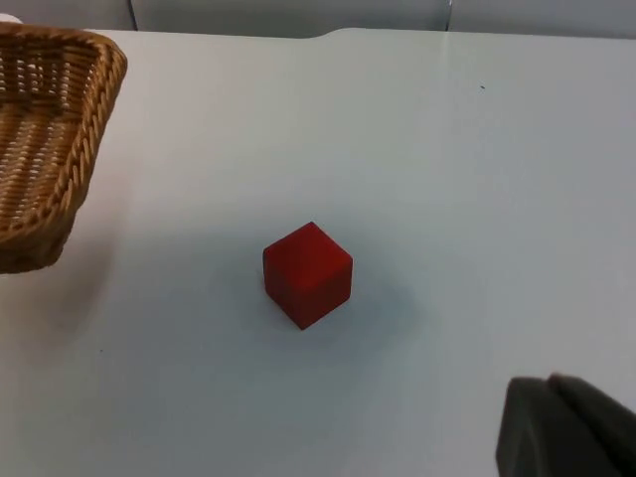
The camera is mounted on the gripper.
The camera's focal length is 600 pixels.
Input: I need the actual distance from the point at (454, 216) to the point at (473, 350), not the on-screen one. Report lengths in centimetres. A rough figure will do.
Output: about 14 centimetres
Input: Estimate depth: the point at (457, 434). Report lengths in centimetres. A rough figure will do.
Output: about 41 centimetres
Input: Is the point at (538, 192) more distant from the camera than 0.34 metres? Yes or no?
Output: yes
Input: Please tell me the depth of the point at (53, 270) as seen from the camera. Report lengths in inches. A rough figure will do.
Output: about 20 inches
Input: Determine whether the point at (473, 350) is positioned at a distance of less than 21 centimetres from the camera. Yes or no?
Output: no
